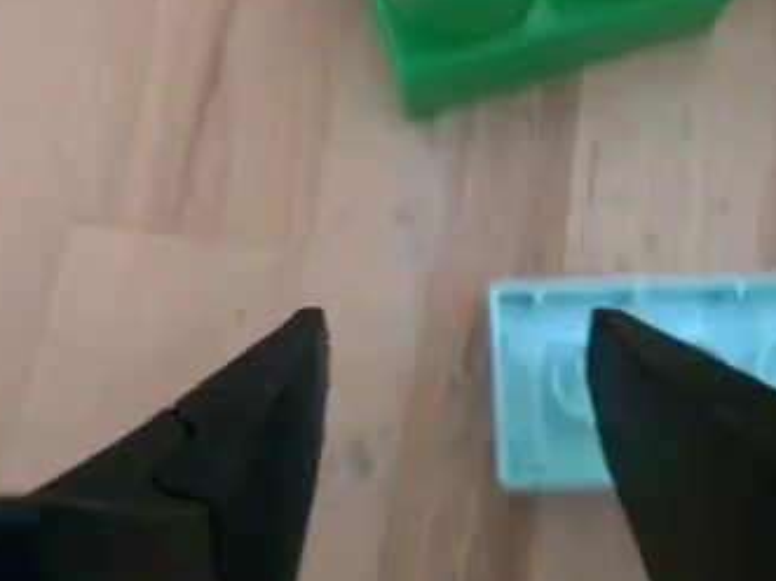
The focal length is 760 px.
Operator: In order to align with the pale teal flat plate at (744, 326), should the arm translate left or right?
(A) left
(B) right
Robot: (B) right
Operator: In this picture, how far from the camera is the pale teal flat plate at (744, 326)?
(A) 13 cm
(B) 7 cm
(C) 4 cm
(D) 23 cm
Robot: (A) 13 cm
